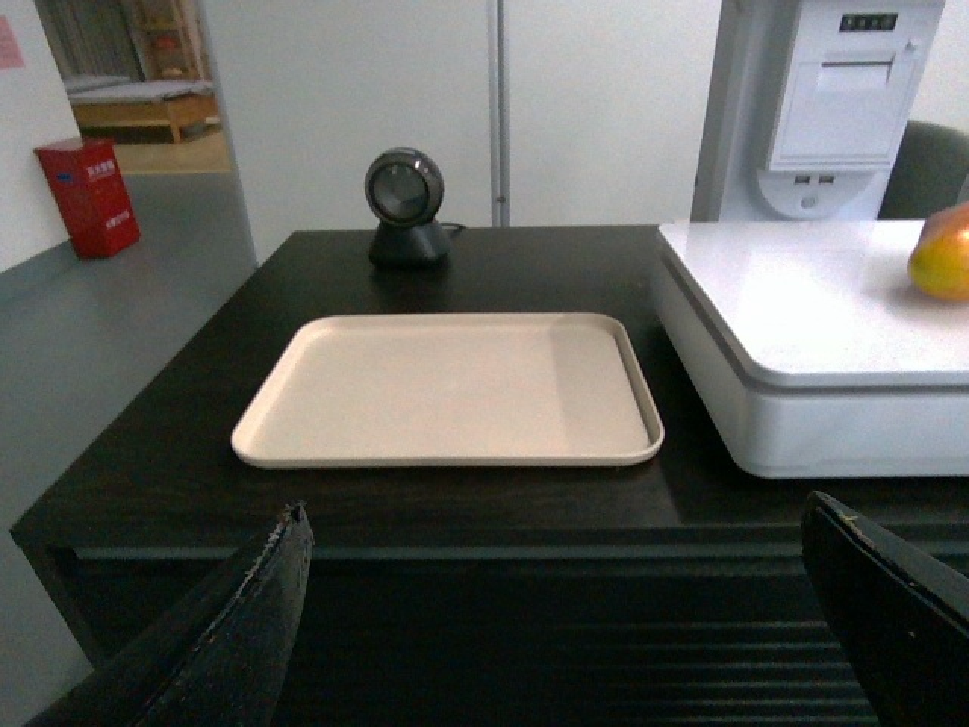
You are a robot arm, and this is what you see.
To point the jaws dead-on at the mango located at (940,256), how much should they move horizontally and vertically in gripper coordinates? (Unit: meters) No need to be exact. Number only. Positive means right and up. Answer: 0.27, -0.06
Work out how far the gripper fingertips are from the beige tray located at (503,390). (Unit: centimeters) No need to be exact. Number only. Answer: 39
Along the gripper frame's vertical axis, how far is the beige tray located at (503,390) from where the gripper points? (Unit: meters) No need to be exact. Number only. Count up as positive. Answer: -0.19
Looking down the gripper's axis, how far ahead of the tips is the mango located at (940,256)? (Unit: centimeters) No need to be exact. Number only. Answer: 30
